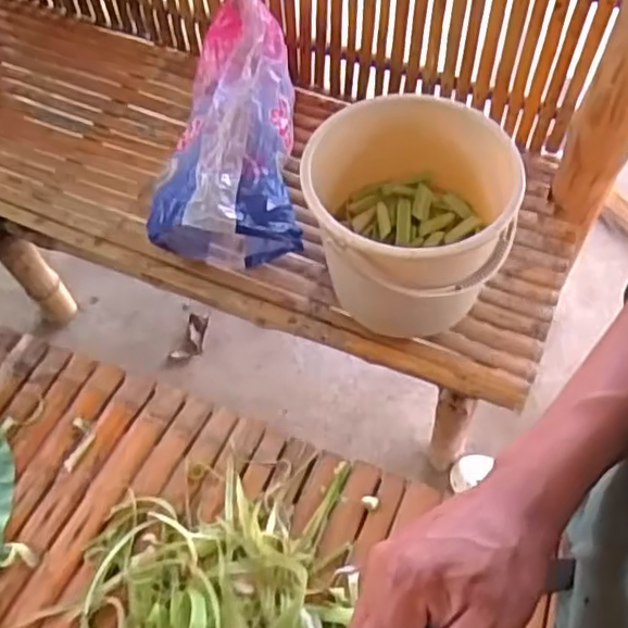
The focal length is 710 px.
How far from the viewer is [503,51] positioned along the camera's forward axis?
4.066 ft

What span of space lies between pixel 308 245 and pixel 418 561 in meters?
0.982

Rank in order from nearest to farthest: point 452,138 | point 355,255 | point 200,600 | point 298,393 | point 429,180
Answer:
point 200,600
point 355,255
point 452,138
point 429,180
point 298,393

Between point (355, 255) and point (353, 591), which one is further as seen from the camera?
point (355, 255)

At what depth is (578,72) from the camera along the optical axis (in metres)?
1.183

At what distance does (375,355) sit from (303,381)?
20.01 inches

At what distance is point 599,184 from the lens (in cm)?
119.0

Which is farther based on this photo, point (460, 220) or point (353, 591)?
point (460, 220)

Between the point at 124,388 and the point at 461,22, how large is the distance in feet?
2.914

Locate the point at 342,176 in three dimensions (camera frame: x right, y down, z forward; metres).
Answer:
(0.050, -0.224, 1.123)

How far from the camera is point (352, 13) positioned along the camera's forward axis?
1.321m

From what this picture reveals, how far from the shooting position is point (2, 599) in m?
0.672

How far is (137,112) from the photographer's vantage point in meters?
1.445

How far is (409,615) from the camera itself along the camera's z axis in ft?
1.129

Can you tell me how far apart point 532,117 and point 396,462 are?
771mm

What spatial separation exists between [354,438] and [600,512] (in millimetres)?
1142

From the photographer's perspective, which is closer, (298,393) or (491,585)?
(491,585)

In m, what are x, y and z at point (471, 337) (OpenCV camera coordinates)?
(0.263, 0.035, 1.157)

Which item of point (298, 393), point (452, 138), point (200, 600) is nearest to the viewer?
point (200, 600)

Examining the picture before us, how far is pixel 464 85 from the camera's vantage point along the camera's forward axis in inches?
52.96

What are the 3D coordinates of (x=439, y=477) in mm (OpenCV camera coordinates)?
(274, 336, 1530)

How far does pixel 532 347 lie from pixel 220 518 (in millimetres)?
660

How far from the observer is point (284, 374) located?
1.676m
